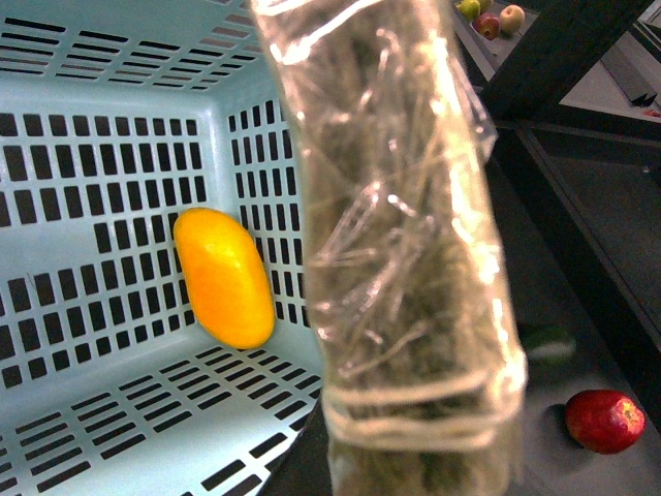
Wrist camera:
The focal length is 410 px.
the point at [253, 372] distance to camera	29.3 centimetres
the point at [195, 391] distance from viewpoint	27.3 centimetres
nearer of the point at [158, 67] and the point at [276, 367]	the point at [158, 67]
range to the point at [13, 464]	22.3 centimetres
